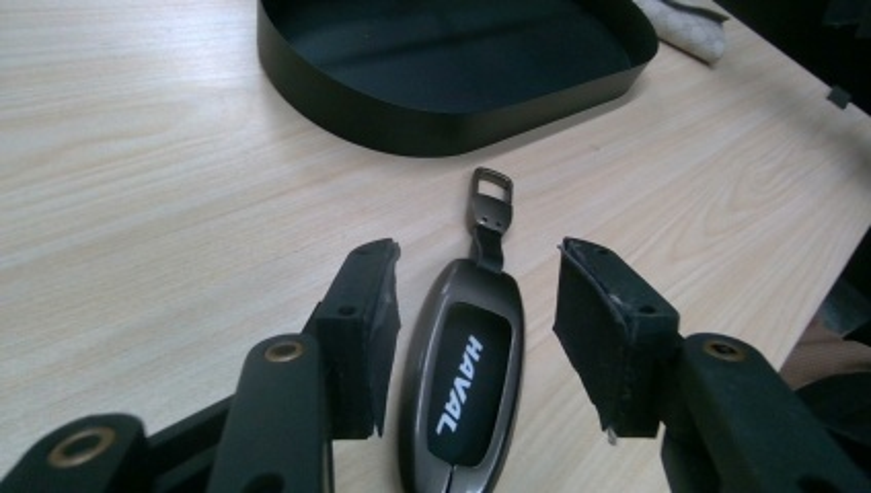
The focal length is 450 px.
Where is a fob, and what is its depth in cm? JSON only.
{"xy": [477, 272], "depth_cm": 17.3}
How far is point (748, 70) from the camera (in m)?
0.426
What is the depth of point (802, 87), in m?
0.448
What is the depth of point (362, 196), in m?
0.199
